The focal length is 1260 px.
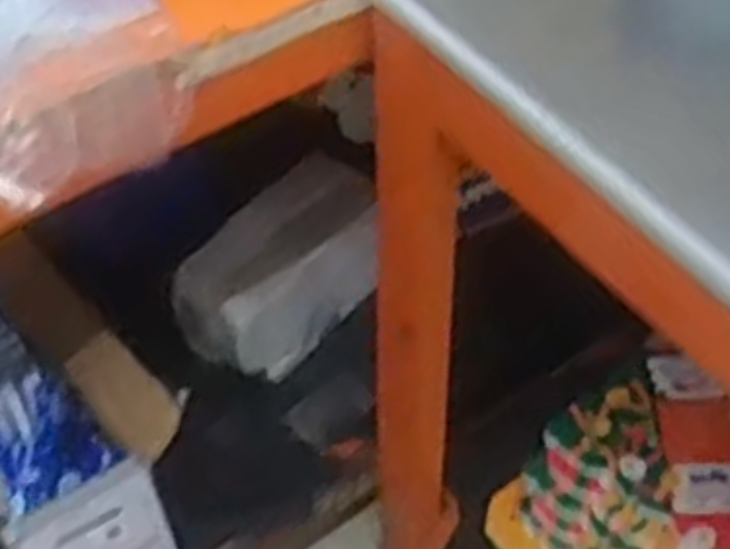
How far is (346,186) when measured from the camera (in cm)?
161.8

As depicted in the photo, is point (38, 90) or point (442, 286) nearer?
point (38, 90)

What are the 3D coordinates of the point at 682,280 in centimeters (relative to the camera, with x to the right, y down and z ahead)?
(21.1, 0.5, 82.5)

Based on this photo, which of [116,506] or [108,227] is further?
[108,227]

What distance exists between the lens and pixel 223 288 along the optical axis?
1583 millimetres

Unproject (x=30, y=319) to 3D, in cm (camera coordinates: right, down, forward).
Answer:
(-35.3, 4.4, 142.9)

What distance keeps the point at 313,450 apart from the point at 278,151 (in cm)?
36.3

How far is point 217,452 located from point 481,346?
0.359 meters

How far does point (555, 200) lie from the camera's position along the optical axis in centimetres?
89.7

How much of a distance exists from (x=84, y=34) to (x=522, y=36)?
0.329 metres

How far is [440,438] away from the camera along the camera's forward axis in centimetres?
136.6

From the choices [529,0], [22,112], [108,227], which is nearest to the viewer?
[22,112]

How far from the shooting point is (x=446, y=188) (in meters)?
1.101

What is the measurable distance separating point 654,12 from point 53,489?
70.6cm

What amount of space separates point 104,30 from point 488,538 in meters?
0.769

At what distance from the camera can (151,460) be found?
1.257 metres

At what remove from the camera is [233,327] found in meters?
1.562

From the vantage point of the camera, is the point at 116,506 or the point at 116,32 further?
the point at 116,506

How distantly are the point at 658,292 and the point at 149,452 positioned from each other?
59.0cm

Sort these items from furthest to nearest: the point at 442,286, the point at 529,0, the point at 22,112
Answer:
the point at 442,286 > the point at 529,0 > the point at 22,112

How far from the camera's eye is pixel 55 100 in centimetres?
88.5

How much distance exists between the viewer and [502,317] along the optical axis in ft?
4.962

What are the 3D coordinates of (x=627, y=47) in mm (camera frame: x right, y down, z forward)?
(208, -180, 978)
